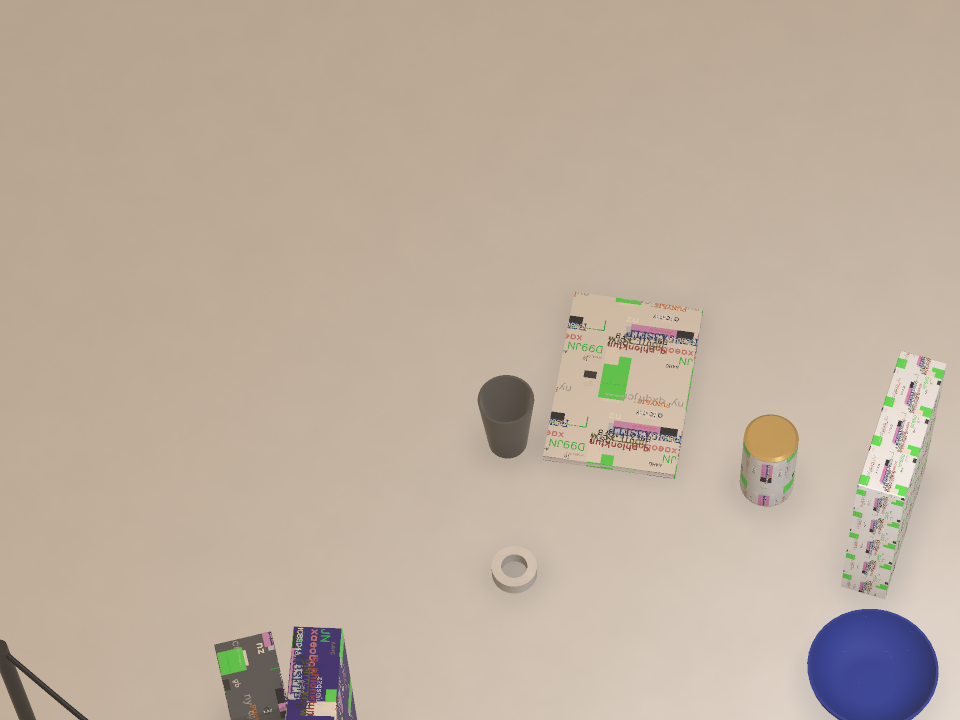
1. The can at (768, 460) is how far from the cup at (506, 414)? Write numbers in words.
thirty-five centimetres
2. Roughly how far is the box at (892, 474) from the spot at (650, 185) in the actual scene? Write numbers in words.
sixty-eight centimetres
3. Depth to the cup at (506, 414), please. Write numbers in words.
three hundred seventy-six centimetres
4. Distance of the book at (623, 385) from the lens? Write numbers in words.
three hundred seventy-nine centimetres
